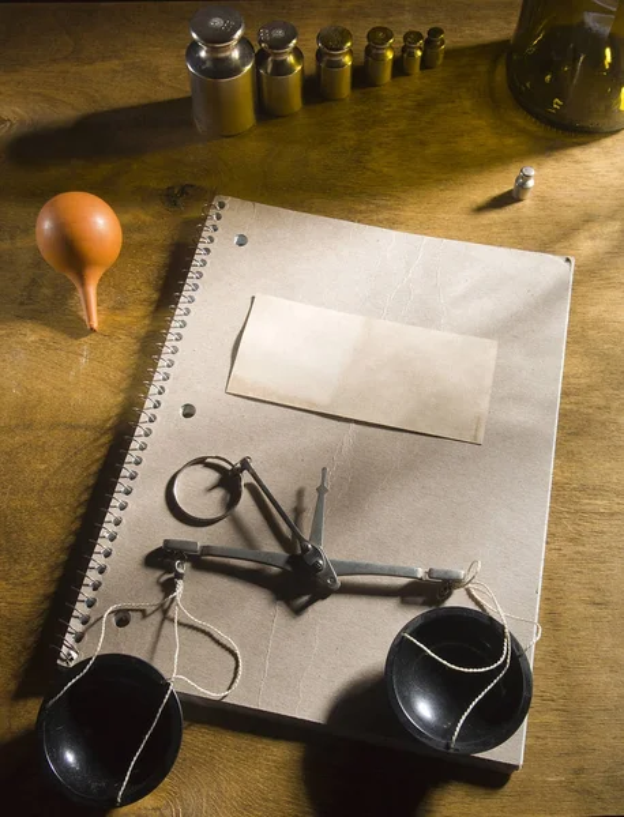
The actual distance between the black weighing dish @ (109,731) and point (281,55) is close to 0.375 metres.
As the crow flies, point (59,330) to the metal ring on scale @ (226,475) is 0.125 metres.
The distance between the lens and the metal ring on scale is 0.758 metres.
